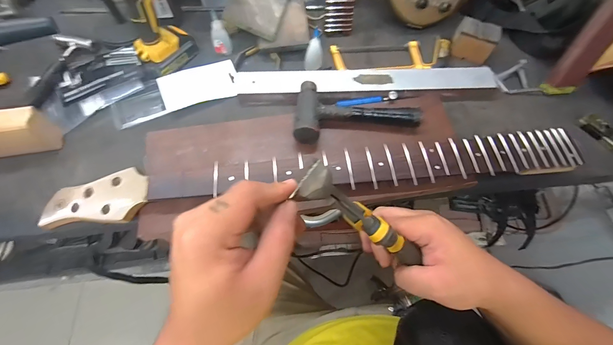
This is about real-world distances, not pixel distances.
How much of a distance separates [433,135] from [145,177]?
0.44 meters

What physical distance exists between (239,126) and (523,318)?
1.436ft

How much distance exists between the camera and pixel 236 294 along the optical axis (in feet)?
0.58

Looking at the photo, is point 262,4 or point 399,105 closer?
point 399,105

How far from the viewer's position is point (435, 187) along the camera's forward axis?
0.41 metres

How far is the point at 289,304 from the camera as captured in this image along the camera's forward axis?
0.53m

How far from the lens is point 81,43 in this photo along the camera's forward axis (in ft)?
1.72

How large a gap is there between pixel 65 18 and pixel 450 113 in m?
0.81

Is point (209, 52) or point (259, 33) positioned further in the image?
point (209, 52)

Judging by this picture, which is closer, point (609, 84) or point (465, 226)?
point (609, 84)

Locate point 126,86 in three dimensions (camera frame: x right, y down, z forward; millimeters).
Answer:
(-319, -152, 487)

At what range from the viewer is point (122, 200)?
1.248 feet

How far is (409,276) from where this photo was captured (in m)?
0.27

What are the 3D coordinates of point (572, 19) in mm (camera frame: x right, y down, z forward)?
(522, -299, 538)

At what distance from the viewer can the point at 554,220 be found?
80.8 cm

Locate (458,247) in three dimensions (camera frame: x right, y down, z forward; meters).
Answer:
(0.149, 0.073, 0.269)

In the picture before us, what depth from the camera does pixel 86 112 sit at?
1.561ft

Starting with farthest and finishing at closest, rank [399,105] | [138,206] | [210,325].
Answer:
[399,105] → [138,206] → [210,325]

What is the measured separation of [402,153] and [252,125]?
0.25 meters

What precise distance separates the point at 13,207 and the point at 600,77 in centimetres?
101.4

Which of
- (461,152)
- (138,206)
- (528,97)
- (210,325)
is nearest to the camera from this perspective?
(210,325)

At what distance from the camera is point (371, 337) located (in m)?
0.38
